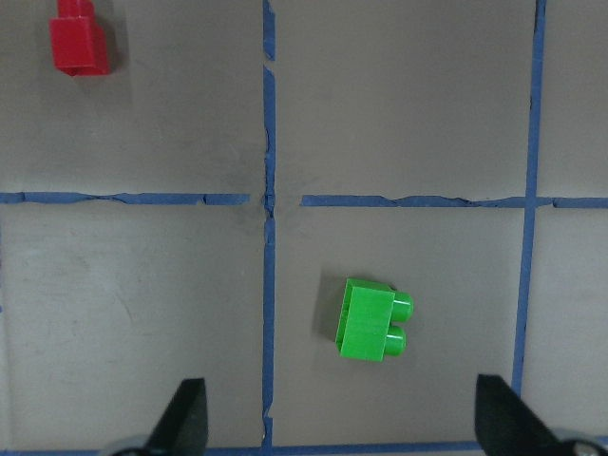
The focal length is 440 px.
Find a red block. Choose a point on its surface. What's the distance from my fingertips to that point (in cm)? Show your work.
Where the fingertips would meet: at (338, 387), depth ~ 16.0 cm
Red block: at (77, 37), depth ~ 33.6 cm
Ahead = object depth - fingertip depth = 33.6 - 16.0 = 17.6 cm
Right of the fingertips ~ -18.7 cm
Down from the fingertips ~ -20.3 cm
Total distance = sqrt(ahead**2 + right**2 + down**2) = sqrt(17.6**2 + (-18.7)**2 + (-20.3)**2) = 32.7 cm
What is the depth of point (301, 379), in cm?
41.4
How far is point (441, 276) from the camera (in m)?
0.409
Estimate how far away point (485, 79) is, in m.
0.389
